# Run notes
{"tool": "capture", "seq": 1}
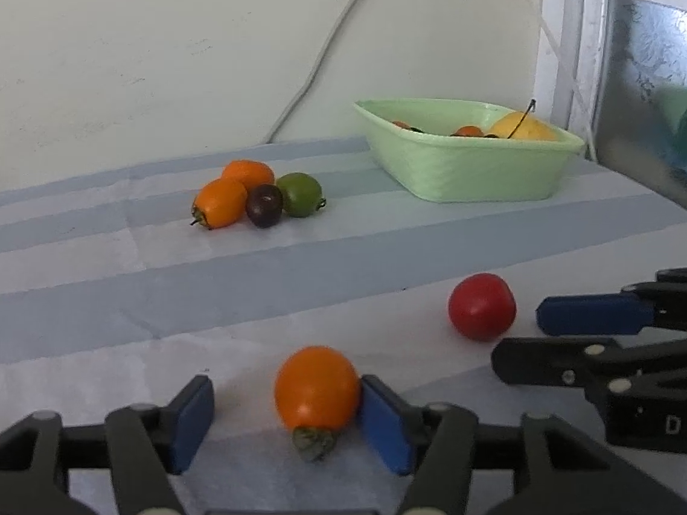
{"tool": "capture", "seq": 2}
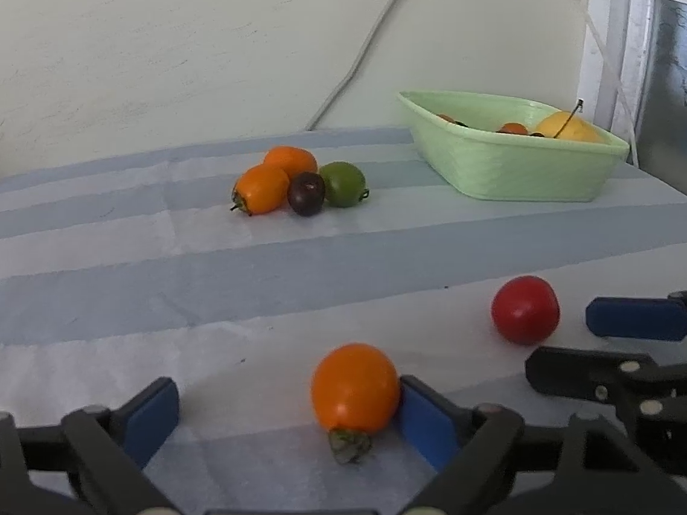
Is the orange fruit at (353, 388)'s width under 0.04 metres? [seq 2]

yes

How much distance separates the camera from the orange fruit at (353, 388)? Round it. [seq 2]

0.13 metres, roughly.

